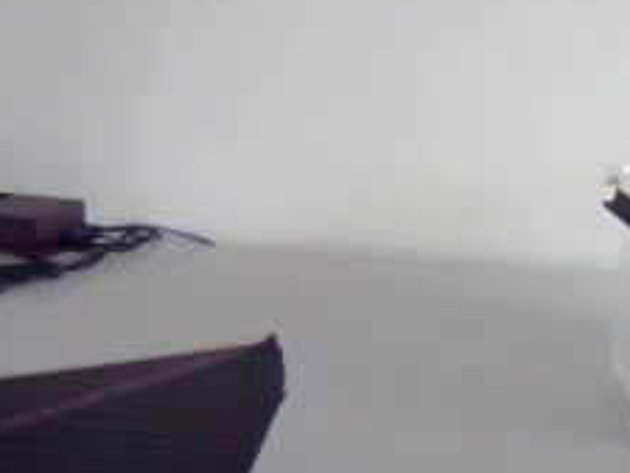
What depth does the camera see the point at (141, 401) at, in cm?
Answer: 7.1
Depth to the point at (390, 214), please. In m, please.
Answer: 0.809
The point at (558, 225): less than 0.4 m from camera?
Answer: no
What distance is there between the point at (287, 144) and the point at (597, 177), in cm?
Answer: 40.1
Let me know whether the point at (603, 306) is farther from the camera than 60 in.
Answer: no
